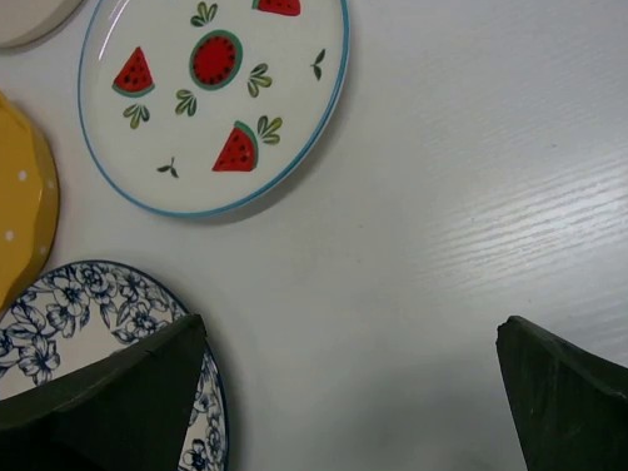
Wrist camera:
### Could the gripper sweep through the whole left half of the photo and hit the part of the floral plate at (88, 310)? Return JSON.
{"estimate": "yes"}

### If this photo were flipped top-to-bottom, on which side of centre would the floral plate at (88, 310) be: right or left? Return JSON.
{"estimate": "left"}

